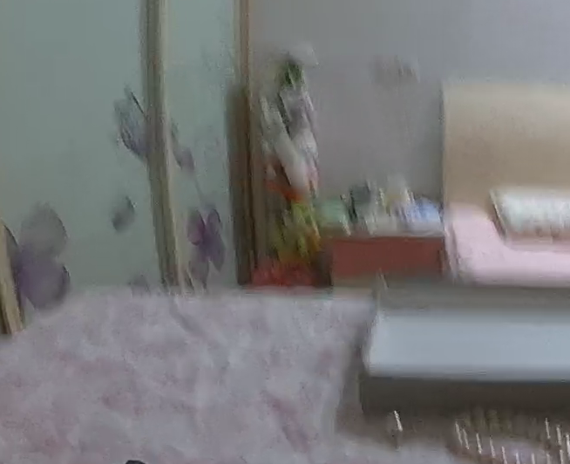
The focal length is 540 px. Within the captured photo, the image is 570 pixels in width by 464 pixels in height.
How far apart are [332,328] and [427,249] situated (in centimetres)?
161.5

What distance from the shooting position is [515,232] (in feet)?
5.973

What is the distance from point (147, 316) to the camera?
56.9cm

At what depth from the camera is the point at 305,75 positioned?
227.2cm

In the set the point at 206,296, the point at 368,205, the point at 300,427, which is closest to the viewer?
the point at 300,427

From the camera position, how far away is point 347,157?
7.849 feet

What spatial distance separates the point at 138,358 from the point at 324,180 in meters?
2.026

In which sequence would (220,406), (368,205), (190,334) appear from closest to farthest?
(220,406) → (190,334) → (368,205)

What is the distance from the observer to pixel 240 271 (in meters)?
2.395

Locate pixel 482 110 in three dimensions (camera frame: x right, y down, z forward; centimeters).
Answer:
(82.4, -54.5, 216.3)

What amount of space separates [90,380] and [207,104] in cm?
171.2

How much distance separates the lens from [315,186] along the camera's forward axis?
91.77 inches

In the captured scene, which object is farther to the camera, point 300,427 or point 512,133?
point 512,133

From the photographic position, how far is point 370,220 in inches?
85.78

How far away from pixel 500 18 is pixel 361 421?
2.259 meters

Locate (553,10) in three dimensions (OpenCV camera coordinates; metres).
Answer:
(1.134, -1.047, 2.045)

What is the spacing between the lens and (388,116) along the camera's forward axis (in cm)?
231.7

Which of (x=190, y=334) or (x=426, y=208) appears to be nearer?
(x=190, y=334)

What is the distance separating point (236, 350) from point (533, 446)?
26.9 centimetres

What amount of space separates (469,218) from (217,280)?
1077 millimetres

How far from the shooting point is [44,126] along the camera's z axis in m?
1.121

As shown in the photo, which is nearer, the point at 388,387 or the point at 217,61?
the point at 388,387

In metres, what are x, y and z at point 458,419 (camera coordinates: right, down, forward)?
(0.113, 0.124, 0.326)
